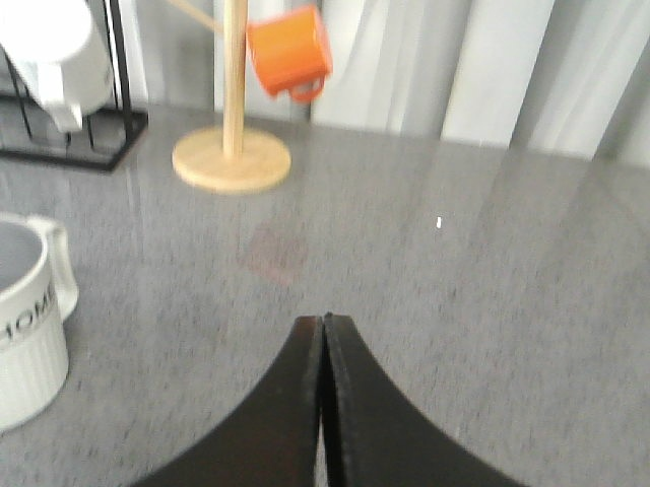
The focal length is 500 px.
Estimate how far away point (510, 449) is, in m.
0.324
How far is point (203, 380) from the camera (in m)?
0.337
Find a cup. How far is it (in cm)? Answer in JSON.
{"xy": [39, 291], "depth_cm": 27.1}
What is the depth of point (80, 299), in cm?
38.3
